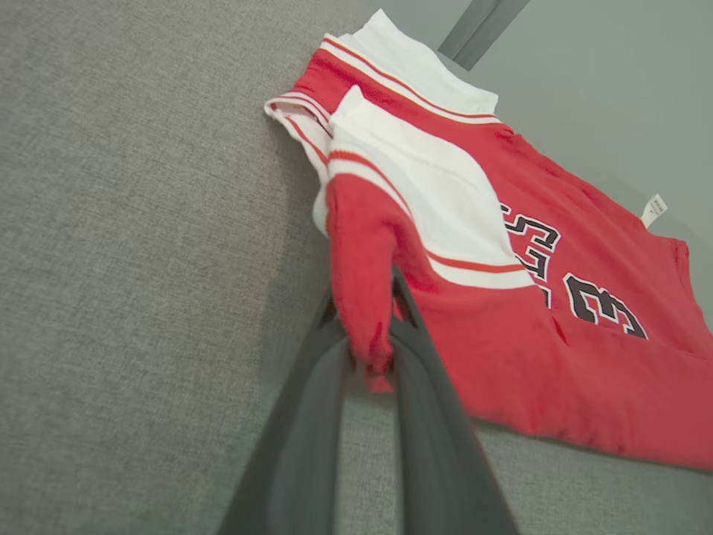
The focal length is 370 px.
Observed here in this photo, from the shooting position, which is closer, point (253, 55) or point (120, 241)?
point (120, 241)

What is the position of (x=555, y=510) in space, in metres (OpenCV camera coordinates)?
(0.102, 0.124, 0.183)

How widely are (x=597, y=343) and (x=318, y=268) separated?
19.6 cm

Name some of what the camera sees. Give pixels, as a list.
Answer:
- red cloth [364, 298]

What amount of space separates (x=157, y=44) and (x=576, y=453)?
317mm

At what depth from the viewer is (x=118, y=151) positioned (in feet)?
0.481

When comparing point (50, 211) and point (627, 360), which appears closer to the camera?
point (50, 211)

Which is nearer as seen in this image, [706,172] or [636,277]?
[636,277]

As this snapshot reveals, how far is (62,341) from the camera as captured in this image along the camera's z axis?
0.116 metres

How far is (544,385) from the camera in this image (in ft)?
0.634

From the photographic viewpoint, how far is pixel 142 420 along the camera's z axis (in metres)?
0.120

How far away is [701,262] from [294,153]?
0.567 m

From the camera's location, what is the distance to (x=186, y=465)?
0.399ft

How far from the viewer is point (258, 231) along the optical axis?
16.2 centimetres

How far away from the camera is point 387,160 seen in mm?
196

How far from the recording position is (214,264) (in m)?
0.147

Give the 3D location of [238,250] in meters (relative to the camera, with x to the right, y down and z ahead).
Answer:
(-0.051, -0.008, 0.154)

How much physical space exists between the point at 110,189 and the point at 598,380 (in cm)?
27.6
